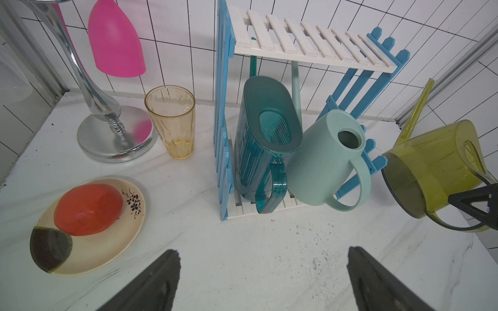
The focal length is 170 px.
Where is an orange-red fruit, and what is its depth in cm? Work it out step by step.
Pixel: (89, 207)
Opposite edges: (86, 184), (90, 234)
Apparent span = sqrt((90 - 86)^2 + (234 - 184)^2) = 50 px
True span: about 7.4 cm
Depth = focal length * true span / apparent span = 170 * 7.4 / 50 = 25.2 cm
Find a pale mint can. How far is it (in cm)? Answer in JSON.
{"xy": [320, 166], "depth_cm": 32.3}
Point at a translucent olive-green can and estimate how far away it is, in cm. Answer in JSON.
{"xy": [431, 166], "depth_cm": 32.2}
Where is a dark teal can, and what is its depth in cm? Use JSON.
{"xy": [258, 140], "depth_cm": 23.7}
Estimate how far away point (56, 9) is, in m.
0.233
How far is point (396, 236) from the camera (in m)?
0.438
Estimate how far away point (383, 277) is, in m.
0.068
